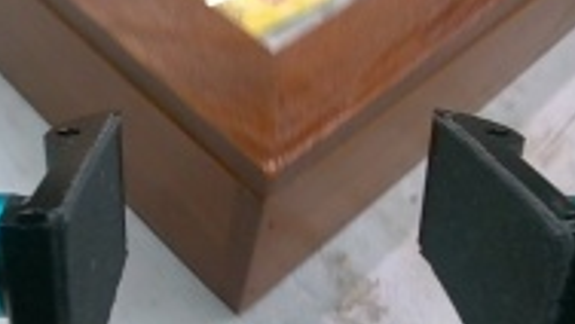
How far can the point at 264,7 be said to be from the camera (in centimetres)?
15.5

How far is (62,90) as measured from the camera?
0.165 meters

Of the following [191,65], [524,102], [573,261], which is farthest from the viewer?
[524,102]

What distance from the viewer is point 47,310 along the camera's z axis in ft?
0.249

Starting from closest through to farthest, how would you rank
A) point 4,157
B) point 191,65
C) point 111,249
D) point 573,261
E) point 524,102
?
point 573,261 → point 111,249 → point 191,65 → point 4,157 → point 524,102

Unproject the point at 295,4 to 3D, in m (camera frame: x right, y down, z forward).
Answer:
(0.001, -0.037, 0.158)

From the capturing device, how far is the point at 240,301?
0.157 metres

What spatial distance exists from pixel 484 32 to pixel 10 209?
0.400 feet

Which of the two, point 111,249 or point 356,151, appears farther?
point 356,151

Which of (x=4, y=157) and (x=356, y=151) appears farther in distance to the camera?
(x=4, y=157)

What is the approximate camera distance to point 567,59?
242 mm

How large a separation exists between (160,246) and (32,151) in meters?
0.048

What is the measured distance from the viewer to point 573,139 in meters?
0.219

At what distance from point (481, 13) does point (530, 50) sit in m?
0.067

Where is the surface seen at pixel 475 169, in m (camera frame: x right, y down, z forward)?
(0.026, 0.001, 0.096)

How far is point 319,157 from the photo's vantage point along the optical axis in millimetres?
130

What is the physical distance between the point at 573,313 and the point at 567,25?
0.588 ft

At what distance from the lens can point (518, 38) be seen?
0.192 m

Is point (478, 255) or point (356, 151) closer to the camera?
point (478, 255)

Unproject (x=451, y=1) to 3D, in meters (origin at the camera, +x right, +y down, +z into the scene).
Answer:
(0.037, -0.037, 0.157)

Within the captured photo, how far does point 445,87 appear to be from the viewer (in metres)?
0.166
